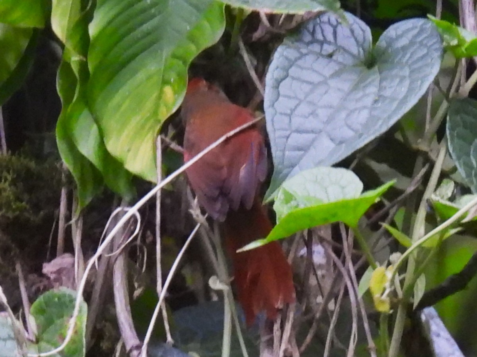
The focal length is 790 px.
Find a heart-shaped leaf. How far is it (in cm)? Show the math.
Location: (343, 89)
Edges: (270, 140), (433, 24)
Apparent size = sqrt((433 - 270)**2 + (140 - 24)**2) = 200 px
Real size ~ 12.0 cm
Distance = focal length * real size / apparent size = 790 * 12.0 / 200 = 47.4 cm
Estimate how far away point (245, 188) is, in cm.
51.1
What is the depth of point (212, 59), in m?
0.60
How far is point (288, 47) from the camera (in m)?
0.50
